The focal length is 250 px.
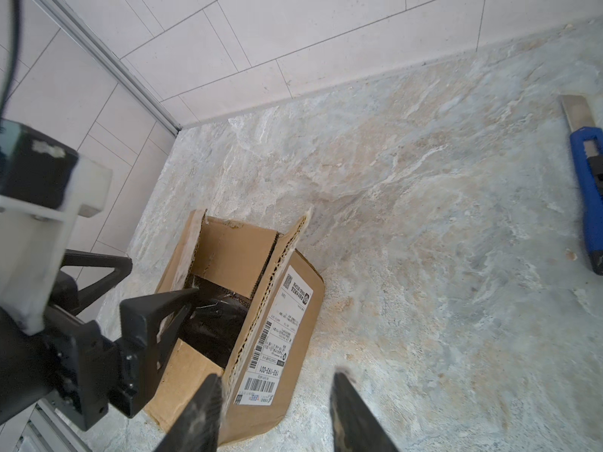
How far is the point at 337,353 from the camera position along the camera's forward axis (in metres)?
0.318

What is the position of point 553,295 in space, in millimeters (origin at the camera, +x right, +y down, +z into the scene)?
(242, 64, 276)

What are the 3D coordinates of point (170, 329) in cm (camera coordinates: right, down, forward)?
(-9.9, 7.3, 17.7)

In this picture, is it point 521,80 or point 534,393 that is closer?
point 534,393

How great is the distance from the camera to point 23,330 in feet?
0.369

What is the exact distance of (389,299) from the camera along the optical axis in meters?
0.325

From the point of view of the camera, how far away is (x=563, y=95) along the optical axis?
363 mm

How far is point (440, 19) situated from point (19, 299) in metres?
0.589

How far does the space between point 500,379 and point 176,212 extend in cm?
60.5

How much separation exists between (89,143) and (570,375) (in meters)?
0.886

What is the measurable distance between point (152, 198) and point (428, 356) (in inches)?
26.64

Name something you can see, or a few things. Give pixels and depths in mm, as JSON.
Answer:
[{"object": "express box", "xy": [231, 251], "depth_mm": 245}, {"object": "white shipping label", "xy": [274, 344], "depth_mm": 251}]

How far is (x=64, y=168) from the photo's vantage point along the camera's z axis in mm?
117

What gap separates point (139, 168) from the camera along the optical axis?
68.8 centimetres

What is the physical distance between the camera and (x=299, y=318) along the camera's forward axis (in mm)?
293

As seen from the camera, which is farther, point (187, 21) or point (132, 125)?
point (132, 125)

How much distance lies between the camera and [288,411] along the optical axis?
0.306 m

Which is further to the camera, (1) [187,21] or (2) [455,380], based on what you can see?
(1) [187,21]
